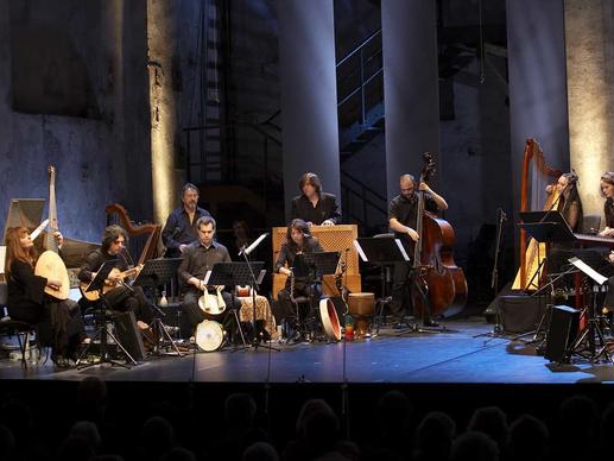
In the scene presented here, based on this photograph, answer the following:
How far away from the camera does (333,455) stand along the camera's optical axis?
4198 millimetres

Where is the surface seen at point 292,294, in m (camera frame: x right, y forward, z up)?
(-0.15, 10.79, -0.66)

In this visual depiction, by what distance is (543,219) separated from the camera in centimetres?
892

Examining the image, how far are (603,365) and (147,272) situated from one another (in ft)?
13.3

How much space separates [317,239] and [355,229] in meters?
0.52

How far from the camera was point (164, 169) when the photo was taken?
16.8 m

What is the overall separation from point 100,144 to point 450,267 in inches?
265

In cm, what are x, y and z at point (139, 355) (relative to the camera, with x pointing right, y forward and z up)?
(-151, 936, -113)

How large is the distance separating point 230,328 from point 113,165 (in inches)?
225

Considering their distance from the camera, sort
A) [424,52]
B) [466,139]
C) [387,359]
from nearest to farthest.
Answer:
[387,359] < [424,52] < [466,139]

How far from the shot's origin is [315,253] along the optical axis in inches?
407

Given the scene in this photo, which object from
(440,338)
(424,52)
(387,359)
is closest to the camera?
(387,359)

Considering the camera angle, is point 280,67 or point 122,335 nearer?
point 122,335

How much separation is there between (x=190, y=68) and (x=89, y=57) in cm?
319

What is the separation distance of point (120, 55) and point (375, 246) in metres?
6.75

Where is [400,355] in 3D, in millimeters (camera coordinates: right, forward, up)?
(838, 9244, -1119)

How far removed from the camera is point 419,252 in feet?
35.4

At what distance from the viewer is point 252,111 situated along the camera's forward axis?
1935 centimetres

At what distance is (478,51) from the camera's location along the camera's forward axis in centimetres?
1804

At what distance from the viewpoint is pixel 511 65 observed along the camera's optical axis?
13.3 meters

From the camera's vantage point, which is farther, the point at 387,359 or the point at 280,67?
the point at 280,67

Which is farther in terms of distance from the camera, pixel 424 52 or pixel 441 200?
pixel 424 52

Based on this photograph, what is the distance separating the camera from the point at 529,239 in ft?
35.2
